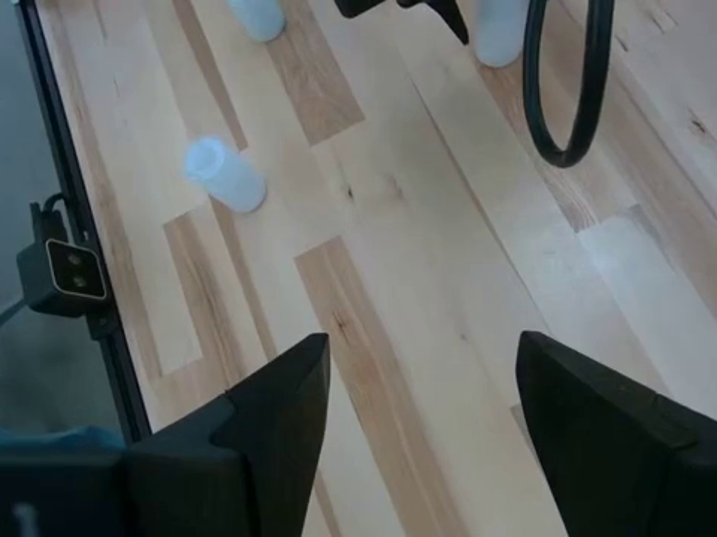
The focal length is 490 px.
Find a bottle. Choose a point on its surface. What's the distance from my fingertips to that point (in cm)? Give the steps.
Where the fingertips would meet: pixel (425, 354), depth ≈ 10.9 cm
Bottle: pixel (220, 172), depth ≈ 30.9 cm
Forward = object depth - fingertip depth = 30.9 - 10.9 = 20.0 cm
Right of the fingertips ≈ -11.2 cm
Down from the fingertips ≈ -8.3 cm
Straight-line distance = √(forward² + right² + down²) = √(20.0² + (-11.2)² + (-8.3)²) = 24.4 cm
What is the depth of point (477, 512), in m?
0.284
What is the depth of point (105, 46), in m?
0.435
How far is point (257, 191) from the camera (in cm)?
35.1
